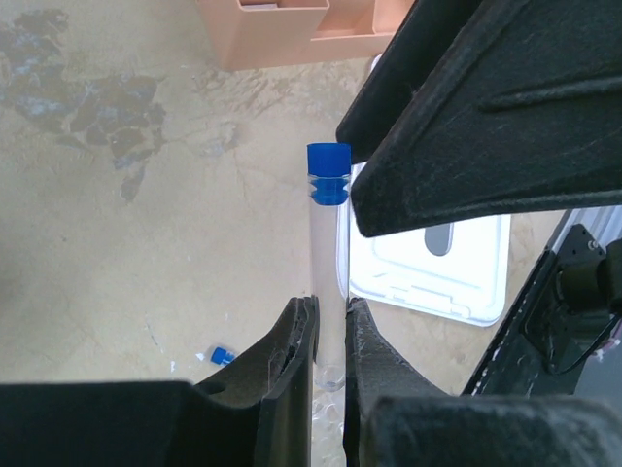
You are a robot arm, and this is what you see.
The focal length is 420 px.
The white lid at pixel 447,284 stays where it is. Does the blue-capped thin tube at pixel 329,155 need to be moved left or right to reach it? right
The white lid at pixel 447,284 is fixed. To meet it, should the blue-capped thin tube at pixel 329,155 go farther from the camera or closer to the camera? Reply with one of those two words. farther
